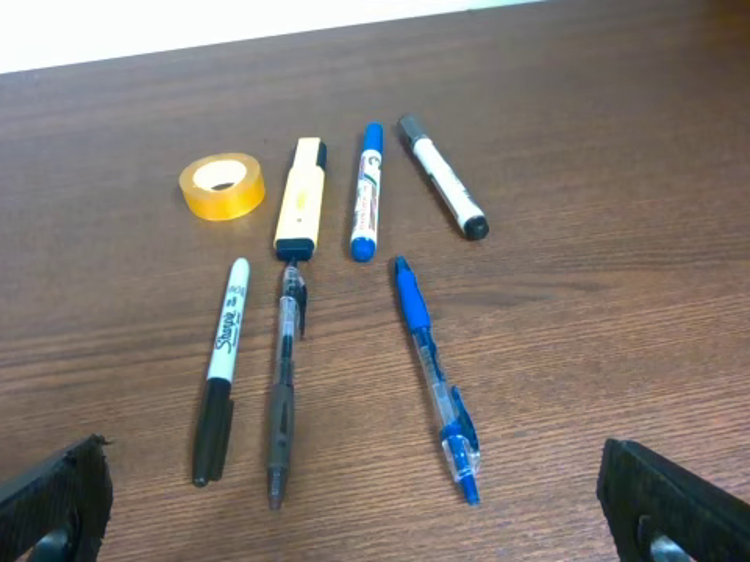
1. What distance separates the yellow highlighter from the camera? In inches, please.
Roughly 12 inches.
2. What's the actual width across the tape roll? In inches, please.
Roughly 2 inches.
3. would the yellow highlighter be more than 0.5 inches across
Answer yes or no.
Yes.
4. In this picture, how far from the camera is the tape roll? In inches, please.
Roughly 14 inches.
